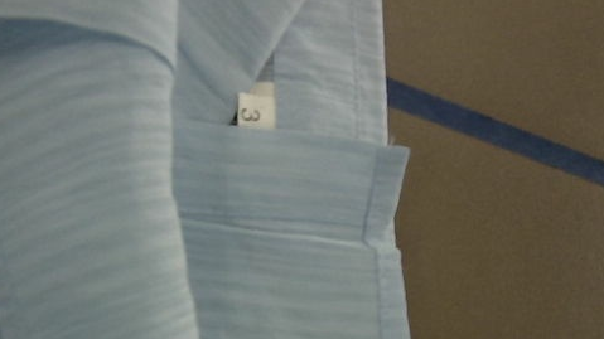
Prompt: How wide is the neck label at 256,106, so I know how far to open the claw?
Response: 12 millimeters.

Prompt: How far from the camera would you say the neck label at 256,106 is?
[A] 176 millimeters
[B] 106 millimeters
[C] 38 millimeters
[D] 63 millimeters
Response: A

